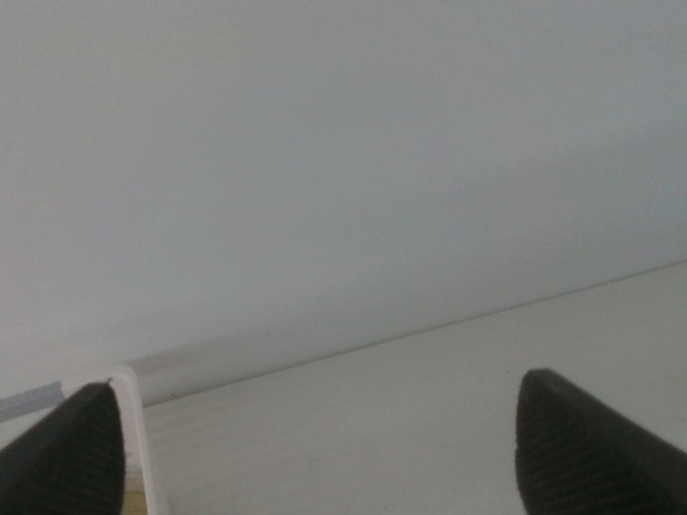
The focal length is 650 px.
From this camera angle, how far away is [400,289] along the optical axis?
0.671m

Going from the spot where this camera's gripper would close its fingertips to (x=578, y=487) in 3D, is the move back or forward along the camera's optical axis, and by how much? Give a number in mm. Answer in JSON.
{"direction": "back", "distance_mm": 21}

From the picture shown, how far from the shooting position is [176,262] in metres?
0.573

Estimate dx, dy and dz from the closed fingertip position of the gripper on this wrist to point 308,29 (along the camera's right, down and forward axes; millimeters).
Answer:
(-22, -200, 359)

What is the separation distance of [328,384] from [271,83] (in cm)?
32.3

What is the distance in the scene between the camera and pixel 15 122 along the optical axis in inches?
17.90

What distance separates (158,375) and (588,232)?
0.467 m

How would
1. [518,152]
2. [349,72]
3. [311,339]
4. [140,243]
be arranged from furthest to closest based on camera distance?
1. [311,339]
2. [518,152]
3. [140,243]
4. [349,72]

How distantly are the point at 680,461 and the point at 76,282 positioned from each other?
54.4cm

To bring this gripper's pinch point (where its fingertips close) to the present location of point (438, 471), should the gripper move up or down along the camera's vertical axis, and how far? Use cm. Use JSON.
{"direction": "down", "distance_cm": 15.7}

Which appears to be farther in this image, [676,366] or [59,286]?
[676,366]

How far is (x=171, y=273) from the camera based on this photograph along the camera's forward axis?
0.580 meters

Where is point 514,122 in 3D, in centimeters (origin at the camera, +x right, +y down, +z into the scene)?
(15.0, -11.9, 58.6)

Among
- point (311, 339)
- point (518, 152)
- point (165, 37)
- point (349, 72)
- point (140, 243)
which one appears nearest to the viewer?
point (165, 37)

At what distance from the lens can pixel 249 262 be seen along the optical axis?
59.7cm

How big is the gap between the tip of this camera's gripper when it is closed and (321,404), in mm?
548

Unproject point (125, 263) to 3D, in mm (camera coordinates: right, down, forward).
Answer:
(-191, 6, 558)

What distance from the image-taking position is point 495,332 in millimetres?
705

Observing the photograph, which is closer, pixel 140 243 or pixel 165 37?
pixel 165 37

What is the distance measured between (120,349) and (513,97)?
42.8cm

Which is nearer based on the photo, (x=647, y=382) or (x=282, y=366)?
(x=647, y=382)

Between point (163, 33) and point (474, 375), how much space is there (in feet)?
1.416

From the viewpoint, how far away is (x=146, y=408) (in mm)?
677

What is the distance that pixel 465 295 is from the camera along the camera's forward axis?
703 millimetres

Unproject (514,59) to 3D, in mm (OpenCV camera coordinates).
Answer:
(140, -163, 547)

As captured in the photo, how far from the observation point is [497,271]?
0.692 metres

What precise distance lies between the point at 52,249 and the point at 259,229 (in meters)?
0.176
